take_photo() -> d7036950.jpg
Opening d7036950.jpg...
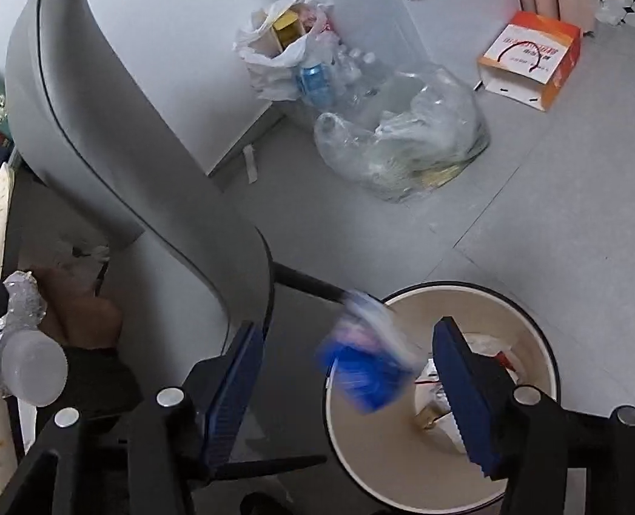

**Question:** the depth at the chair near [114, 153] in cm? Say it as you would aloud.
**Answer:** Twenty-eight centimetres

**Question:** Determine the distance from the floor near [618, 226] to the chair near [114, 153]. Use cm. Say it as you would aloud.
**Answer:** Eighty-five centimetres

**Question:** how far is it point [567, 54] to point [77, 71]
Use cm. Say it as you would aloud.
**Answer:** Ninety-eight centimetres

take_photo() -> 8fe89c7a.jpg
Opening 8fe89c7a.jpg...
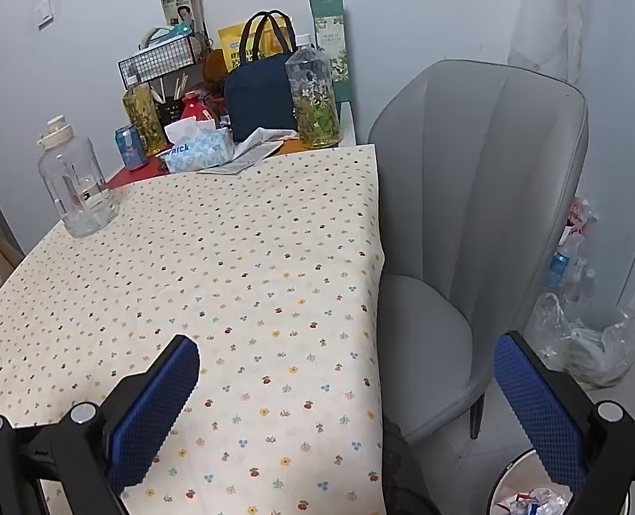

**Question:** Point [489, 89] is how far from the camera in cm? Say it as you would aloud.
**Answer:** Fifty-five centimetres

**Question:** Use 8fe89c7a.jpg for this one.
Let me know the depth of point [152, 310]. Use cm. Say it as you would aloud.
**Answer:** Forty-two centimetres

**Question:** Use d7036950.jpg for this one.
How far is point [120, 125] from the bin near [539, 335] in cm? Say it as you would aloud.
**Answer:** Forty-two centimetres

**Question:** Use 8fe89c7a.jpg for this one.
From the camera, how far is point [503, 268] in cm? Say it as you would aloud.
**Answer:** Fifty-two centimetres

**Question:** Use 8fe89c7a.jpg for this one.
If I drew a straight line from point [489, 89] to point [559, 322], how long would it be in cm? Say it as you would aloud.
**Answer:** Sixty-six centimetres

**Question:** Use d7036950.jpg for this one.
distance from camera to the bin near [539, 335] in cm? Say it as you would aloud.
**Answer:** Twenty-eight centimetres

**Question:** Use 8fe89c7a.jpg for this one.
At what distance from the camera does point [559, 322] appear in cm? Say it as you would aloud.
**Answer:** Eighty-four centimetres

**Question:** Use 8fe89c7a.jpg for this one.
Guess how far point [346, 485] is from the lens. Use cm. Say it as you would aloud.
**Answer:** Twenty-three centimetres

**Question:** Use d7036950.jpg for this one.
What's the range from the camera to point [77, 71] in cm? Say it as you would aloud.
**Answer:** Twenty-four centimetres

